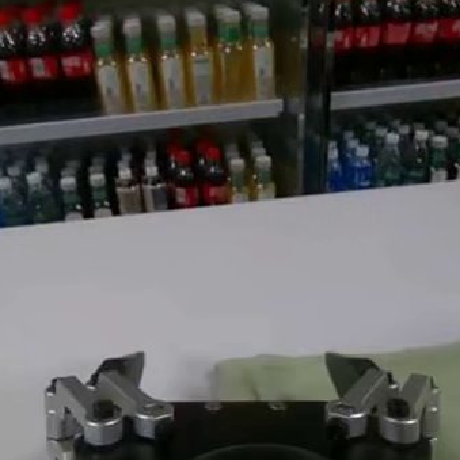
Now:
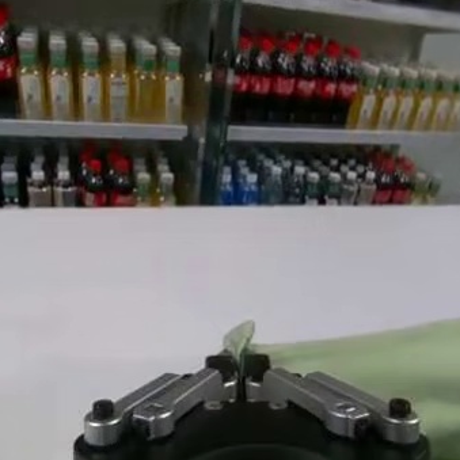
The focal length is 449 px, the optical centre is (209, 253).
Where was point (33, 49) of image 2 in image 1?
[108, 38]
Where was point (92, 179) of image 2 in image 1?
[182, 172]
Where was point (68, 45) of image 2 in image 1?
[143, 27]
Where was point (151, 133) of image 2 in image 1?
[241, 113]
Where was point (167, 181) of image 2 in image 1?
[264, 165]
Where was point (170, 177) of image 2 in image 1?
[266, 160]
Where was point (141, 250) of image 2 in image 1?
[236, 266]
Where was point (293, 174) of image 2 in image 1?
[413, 141]
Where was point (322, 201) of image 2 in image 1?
[452, 171]
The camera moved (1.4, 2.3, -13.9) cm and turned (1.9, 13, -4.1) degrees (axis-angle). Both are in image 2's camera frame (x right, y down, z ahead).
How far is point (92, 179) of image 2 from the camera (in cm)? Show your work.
Same point in image 1: (182, 172)
Lens distortion: small
With the camera's turn undone = (182, 172) rotated by (-1.9, -13, 4.1) degrees = (83, 179)
Shift in x = 83 - 92 = -9 px, too small to triangulate
Depth ≈ 123.5 cm
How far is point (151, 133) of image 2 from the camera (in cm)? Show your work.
Same point in image 1: (241, 113)
Lens distortion: small
With the camera's turn undone = (241, 113) rotated by (-1.9, -13, 4.1) degrees = (148, 127)
Shift in y = 127 - 133 = -6 px, too small to triangulate
Depth ≈ 121.0 cm
